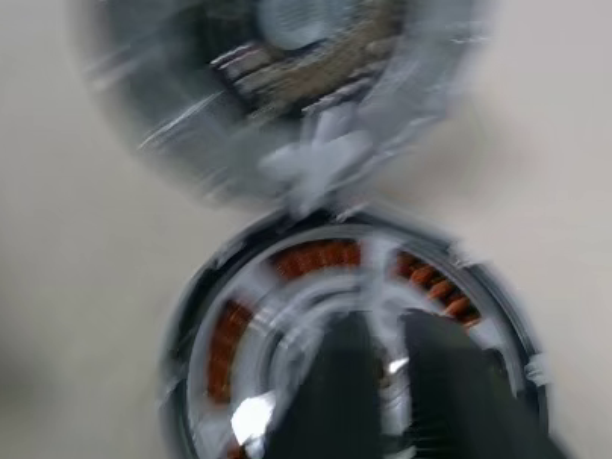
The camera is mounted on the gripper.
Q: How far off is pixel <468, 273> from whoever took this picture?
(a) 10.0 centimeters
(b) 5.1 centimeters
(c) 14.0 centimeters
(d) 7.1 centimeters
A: c
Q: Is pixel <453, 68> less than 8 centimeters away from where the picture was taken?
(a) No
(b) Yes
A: a
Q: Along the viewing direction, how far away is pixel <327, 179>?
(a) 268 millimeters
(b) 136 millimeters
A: b
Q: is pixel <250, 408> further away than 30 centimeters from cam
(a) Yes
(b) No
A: b
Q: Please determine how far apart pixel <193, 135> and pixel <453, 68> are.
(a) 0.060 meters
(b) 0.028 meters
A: a
